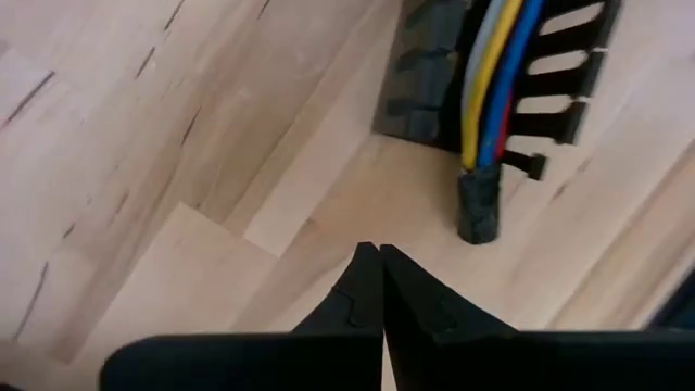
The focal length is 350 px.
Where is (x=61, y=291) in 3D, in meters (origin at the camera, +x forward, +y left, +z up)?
(0.128, 0.107, -0.034)

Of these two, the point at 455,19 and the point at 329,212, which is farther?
the point at 329,212

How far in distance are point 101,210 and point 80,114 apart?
0.033 metres

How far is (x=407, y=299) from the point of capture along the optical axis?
2.75 inches

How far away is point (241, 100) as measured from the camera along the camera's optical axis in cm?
12.6

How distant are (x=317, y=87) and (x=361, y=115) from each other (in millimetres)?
19

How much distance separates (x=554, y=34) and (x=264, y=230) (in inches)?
4.83

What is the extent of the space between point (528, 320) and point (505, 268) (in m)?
0.034

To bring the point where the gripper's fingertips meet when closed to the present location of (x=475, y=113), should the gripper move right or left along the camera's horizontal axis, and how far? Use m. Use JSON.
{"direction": "right", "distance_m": 0.034}

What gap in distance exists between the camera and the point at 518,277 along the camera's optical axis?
0.546 ft

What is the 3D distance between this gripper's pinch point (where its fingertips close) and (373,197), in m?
0.039

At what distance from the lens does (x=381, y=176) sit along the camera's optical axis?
0.467ft

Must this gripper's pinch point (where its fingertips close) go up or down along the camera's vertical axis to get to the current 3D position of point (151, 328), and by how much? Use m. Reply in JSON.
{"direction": "down", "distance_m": 0.032}

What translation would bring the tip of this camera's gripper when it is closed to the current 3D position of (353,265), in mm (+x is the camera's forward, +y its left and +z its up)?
(-23, 9, 3)

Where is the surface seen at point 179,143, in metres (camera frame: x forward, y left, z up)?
(0.125, 0.061, 0.020)

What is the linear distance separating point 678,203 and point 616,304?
5.9 centimetres

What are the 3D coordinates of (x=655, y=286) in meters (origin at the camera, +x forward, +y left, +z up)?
(0.185, -0.162, -0.046)

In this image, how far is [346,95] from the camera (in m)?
0.132

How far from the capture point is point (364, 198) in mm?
143

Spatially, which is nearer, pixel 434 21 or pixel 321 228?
pixel 434 21

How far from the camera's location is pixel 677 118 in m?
0.163

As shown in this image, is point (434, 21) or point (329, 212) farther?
point (329, 212)

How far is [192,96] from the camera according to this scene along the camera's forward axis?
122 millimetres

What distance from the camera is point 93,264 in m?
0.128

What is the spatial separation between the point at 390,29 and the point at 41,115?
0.123m
